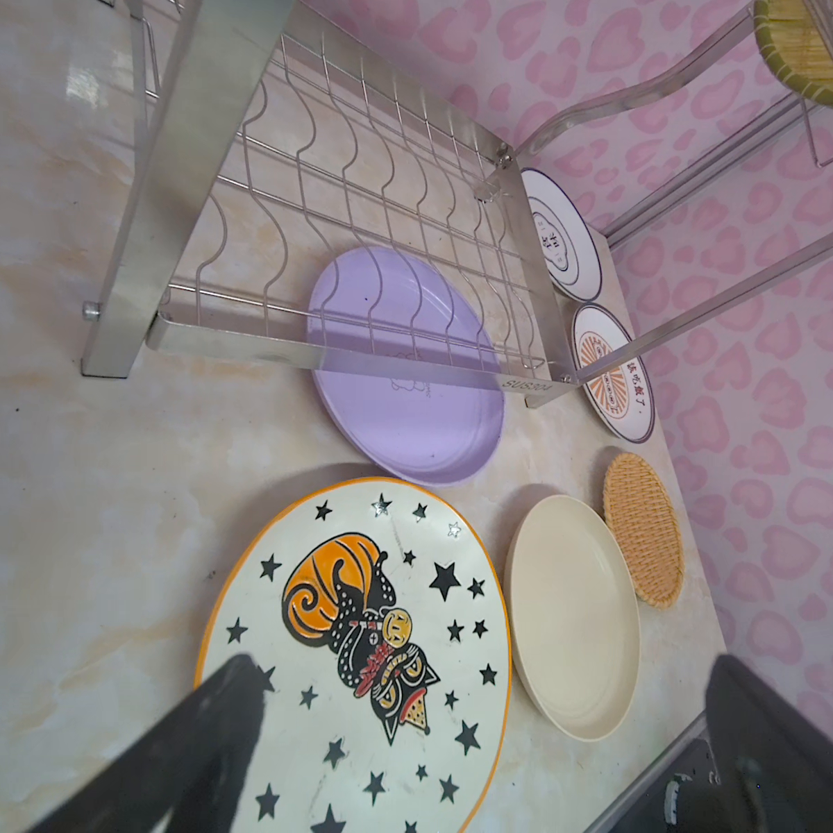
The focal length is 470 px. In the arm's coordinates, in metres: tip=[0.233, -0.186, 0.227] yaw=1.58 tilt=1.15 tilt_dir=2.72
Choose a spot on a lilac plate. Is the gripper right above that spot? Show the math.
Lilac plate: pixel (424, 426)
Where the gripper would land: (169, 693)
Error right in the picture ~ 0.138 m
Error up in the picture ~ 0.186 m
Picture right, in the arm's axes = (cos(yaw), sin(yaw)) = (cos(1.58), sin(1.58)) = (-0.009, 1.000)
Picture up, in the arm's axes = (-sin(yaw), cos(yaw)) = (-1.000, -0.009)
Move = error right * picture right + error up * picture up = 0.138 * (-0.009, 1.000) + 0.186 * (-1.000, -0.009) = (-0.187, 0.136) m
Goal = tip + move = (0.233, -0.186) + (-0.187, 0.136) = (0.046, -0.050) m
Length of the move = sqrt((-0.187)**2 + 0.136**2) = 0.231 m
Lined up (within 0.02 m)? 0.231 >= 0.02, so no
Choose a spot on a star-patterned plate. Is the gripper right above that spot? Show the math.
Star-patterned plate: pixel (359, 605)
Where the gripper would land: (169, 693)
Error right in the picture ~ 0.093 m
Error up in the picture ~ 0.047 m
Picture right, in the arm's axes = (cos(yaw), sin(yaw)) = (cos(1.58), sin(1.58)) = (-0.009, 1.000)
Picture up, in the arm's axes = (-sin(yaw), cos(yaw)) = (-1.000, -0.009)
Move = error right * picture right + error up * picture up = 0.093 * (-0.009, 1.000) + 0.047 * (-1.000, -0.009) = (-0.048, 0.093) m
Goal = tip + move = (0.233, -0.186) + (-0.048, 0.093) = (0.185, -0.093) m
Length of the move = sqrt((-0.048)**2 + 0.093**2) = 0.105 m
Lined up (within 0.02 m)? 0.105 >= 0.02, so no
